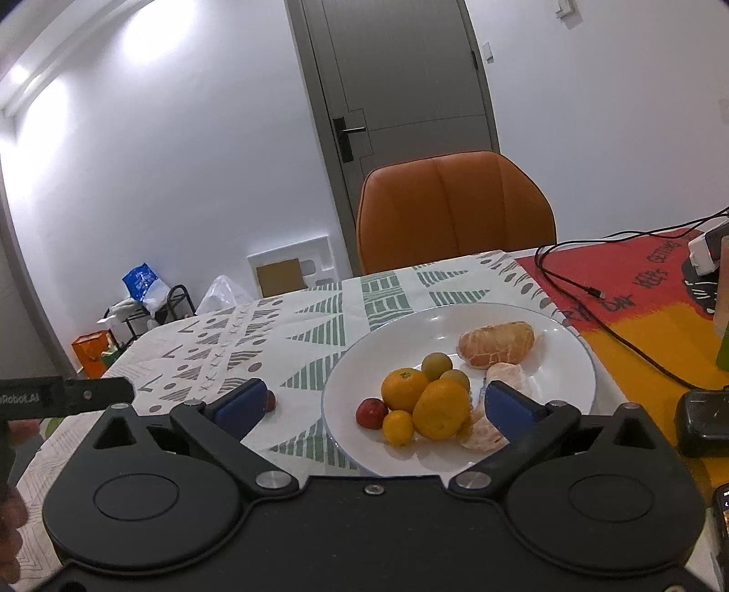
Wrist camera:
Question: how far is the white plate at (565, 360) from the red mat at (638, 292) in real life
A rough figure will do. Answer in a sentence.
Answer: Measured point to point, the red mat at (638, 292) and the white plate at (565, 360) are 0.22 m apart.

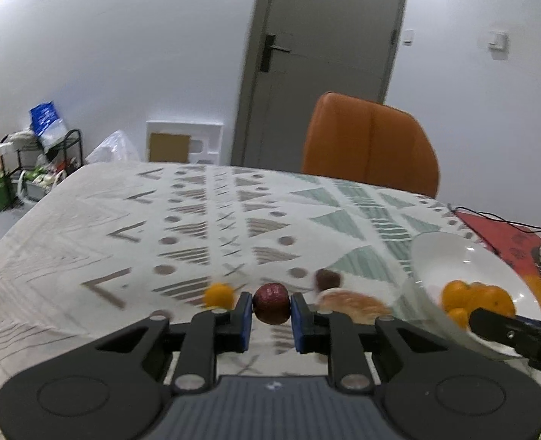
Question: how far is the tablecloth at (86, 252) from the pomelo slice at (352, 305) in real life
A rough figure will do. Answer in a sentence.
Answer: Measured point to point, the pomelo slice at (352, 305) and the tablecloth at (86, 252) are 0.26 m apart.

